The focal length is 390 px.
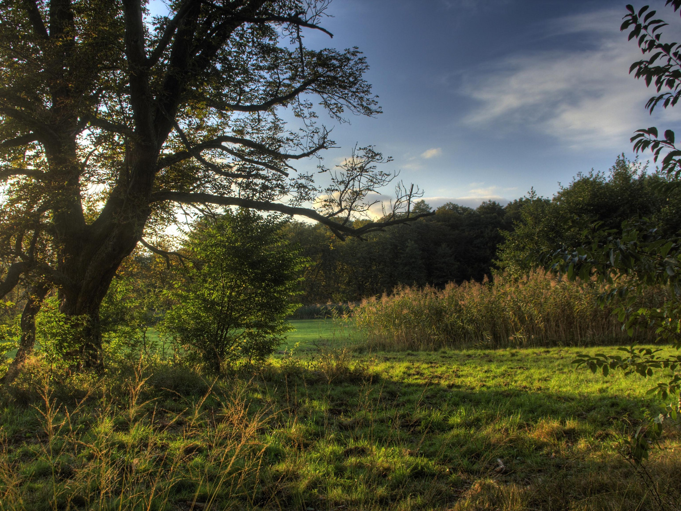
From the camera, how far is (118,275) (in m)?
8.79

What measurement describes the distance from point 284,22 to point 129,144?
407 cm

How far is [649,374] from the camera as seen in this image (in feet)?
7.68

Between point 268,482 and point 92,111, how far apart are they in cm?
673

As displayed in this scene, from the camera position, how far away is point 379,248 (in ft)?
170

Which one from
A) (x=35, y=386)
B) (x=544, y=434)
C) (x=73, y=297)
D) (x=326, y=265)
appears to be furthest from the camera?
(x=326, y=265)

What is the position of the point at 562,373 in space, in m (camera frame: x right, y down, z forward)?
(4.38, 2.34, 7.80)

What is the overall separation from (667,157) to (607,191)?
25056 millimetres

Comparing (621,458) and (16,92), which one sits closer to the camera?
(621,458)

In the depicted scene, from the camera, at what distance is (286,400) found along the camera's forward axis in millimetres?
6083

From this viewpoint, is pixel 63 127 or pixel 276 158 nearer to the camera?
pixel 63 127

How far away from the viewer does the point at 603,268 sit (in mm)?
2360

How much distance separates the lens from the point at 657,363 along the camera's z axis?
2394 millimetres

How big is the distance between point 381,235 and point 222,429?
47.0 m

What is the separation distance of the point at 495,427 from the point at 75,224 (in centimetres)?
809

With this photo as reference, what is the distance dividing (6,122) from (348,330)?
12.6 meters

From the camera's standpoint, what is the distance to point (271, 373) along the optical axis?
25.9ft

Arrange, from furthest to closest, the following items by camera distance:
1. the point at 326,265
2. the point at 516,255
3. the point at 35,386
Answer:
the point at 326,265 > the point at 516,255 > the point at 35,386

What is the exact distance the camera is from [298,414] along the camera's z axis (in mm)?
5270

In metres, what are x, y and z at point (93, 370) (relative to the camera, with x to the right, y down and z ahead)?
(-4.22, 1.97, 6.65)

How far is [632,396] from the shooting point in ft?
19.2

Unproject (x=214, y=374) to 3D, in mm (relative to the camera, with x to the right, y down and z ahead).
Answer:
(-2359, 2223, 7314)

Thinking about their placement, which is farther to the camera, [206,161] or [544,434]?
[206,161]
